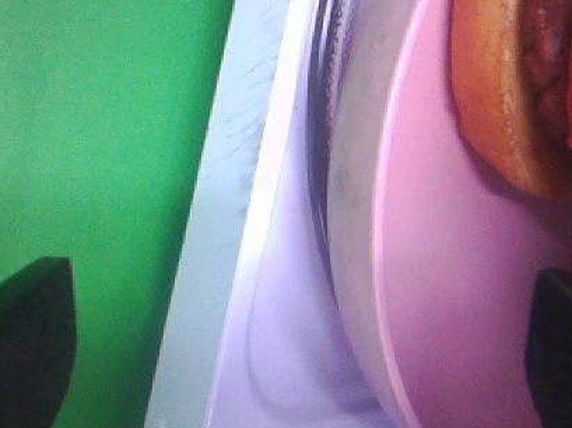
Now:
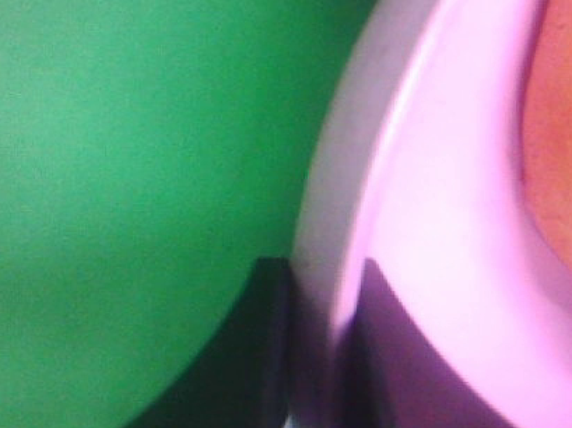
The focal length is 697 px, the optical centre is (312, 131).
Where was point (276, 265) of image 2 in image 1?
on the gripper
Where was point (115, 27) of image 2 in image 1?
out of view
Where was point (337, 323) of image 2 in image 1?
moved
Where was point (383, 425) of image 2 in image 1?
on the gripper
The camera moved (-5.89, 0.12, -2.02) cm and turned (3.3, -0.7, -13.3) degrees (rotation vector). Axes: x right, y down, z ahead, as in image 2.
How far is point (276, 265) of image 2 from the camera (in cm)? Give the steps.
Match in image 1: it moves with the camera, so can't triangulate
Estimated depth ≈ 11.5 cm
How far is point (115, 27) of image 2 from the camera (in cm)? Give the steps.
Match in image 1: out of view, so can't triangulate
Estimated depth ≈ 17.6 cm
